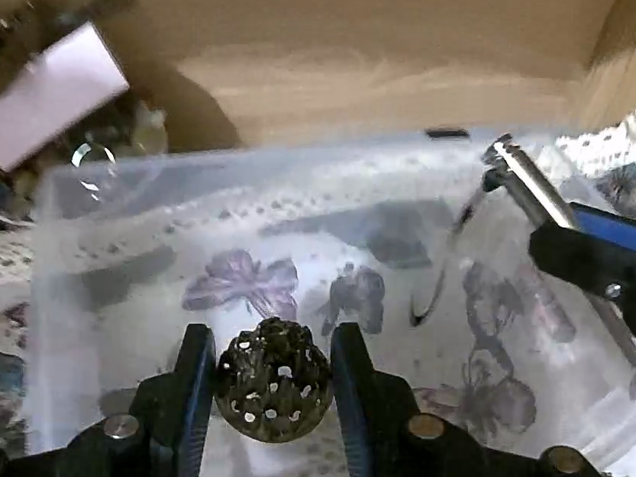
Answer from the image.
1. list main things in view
gripper fingers, openwork ball, translucent plastic tray, metal-black-blue tool, pale rectangular item, tan surface
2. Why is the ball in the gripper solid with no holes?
It isn't solid; the ball has an openwork surface with lots of holes.
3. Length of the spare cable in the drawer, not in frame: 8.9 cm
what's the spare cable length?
8.9 cm
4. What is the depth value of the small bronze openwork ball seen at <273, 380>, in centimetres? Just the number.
10.7
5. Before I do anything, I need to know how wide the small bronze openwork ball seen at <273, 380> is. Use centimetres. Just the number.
3.0
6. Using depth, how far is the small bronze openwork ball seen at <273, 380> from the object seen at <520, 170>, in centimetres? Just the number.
11.8
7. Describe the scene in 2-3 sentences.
Two dark gripper fingers hold a dark, bronze-toned openwork ball over a translucent plastic surface or tray with butterfly and flower-like patterns showing. A tool-like object with metal, black and blue parts comes in from the right. Behind it is a tan, cardboard-like surface, with a pale rectangular item at the upper left.
